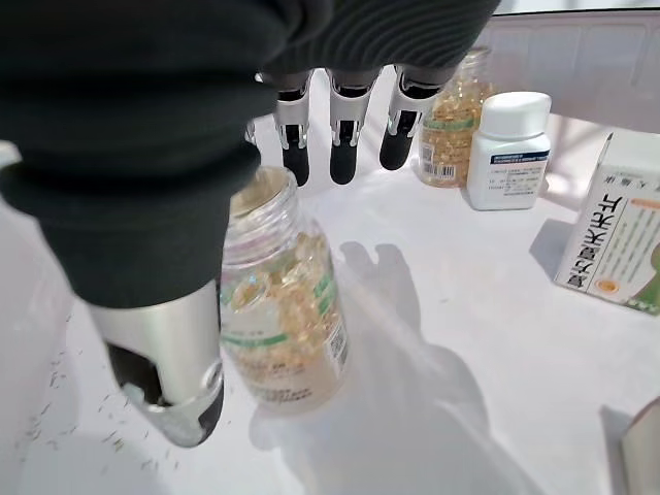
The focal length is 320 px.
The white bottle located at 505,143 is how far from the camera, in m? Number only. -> 0.198
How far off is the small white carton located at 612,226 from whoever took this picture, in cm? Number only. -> 13.4
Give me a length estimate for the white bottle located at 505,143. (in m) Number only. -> 0.074
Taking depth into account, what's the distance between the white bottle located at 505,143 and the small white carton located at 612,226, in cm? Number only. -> 8.6
